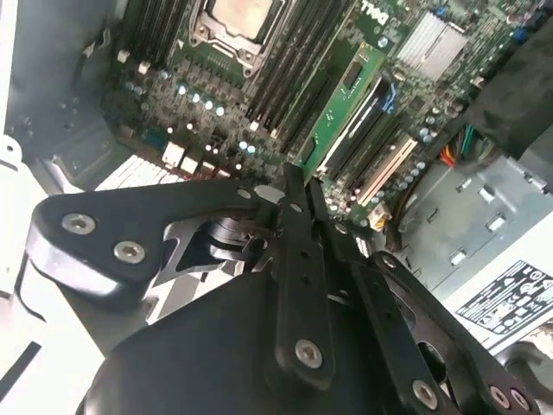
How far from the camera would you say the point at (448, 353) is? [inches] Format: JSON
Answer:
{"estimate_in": 3.8}
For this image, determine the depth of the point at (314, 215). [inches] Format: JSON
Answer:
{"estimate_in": 5.3}
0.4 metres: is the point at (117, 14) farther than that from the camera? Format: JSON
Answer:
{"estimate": false}
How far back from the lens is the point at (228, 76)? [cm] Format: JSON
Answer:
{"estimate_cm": 32.7}
